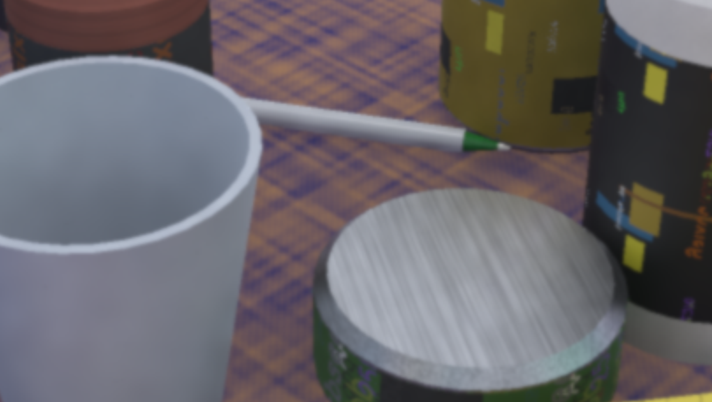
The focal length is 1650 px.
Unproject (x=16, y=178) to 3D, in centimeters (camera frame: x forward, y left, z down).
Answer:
(45.0, 9.4, -0.6)

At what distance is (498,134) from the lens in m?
0.556

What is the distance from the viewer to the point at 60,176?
1.504 feet

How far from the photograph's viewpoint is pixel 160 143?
0.455m

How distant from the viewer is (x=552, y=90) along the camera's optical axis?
54.0 centimetres

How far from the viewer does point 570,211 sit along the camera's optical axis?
534 mm

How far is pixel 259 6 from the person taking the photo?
640 mm

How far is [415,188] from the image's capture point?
54.3cm

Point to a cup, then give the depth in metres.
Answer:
(106, 313), 0.395 metres

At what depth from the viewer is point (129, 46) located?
46.3 cm

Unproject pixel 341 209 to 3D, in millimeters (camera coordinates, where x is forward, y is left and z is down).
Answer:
(534, 5, 3)

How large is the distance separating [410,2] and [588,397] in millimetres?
243
